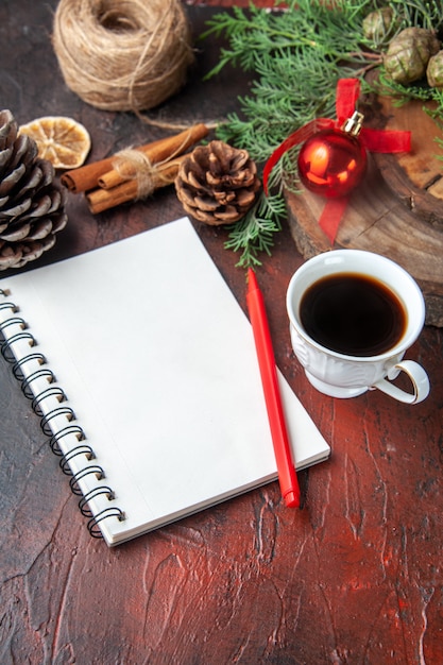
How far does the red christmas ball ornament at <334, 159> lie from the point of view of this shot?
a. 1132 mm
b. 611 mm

b.

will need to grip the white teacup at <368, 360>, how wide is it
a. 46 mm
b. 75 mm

b.

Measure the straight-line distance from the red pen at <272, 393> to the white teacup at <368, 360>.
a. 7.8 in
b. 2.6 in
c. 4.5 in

b.

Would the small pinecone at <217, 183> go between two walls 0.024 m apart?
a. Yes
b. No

b.

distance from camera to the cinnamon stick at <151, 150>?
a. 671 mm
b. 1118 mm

a.

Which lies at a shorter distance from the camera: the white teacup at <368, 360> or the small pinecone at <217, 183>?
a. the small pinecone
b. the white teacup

b.

